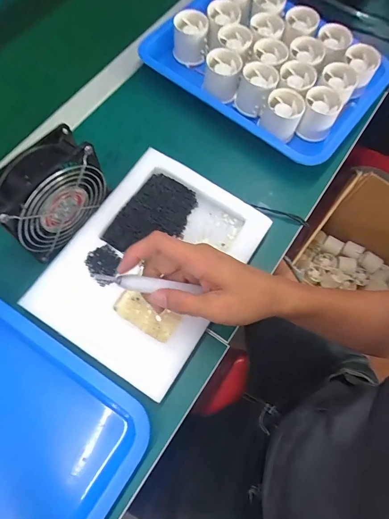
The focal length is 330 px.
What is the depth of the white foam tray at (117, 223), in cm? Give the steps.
Edge pixels: (207, 179), (89, 354)
True span ≈ 25.3 cm
Span in pixels = √((207 − 89)² + (354 − 179)²) = 211 px
Distance = focal length × true span ÷ span in pixels = 330 × 25.3 ÷ 211 = 39.6 cm
